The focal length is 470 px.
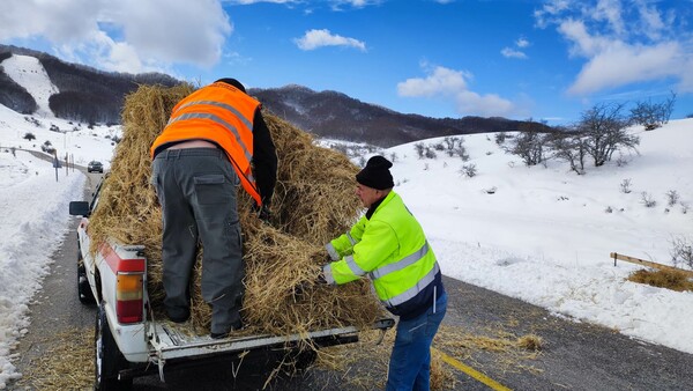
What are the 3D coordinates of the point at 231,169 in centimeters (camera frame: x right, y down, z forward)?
(-80, -18, 328)

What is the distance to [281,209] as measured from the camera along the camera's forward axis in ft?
13.7

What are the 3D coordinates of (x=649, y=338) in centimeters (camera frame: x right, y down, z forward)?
(368, 173, 573)

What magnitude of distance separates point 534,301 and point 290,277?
5.41m

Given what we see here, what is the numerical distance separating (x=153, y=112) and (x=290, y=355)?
8.56ft

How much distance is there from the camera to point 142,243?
3424mm

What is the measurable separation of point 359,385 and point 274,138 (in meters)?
2.37

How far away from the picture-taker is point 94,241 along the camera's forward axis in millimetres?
3910

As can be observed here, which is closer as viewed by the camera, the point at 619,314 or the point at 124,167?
the point at 124,167

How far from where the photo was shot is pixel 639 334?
5.83 m

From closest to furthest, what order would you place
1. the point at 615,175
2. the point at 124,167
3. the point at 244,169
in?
the point at 244,169, the point at 124,167, the point at 615,175

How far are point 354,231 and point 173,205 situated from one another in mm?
1277

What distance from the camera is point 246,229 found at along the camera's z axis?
3.50 meters

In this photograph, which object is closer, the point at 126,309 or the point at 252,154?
the point at 126,309

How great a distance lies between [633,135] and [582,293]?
20.1 metres

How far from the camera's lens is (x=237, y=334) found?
10.0ft

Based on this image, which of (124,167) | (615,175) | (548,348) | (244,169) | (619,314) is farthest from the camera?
(615,175)

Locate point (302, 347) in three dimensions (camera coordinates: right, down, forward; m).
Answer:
(-0.29, 0.98, 3.04)

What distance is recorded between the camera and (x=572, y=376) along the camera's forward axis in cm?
445

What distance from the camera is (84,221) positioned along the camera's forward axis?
212 inches

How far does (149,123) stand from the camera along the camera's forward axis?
442 centimetres

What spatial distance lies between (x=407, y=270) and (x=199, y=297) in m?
1.44

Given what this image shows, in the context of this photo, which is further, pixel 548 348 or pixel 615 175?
pixel 615 175
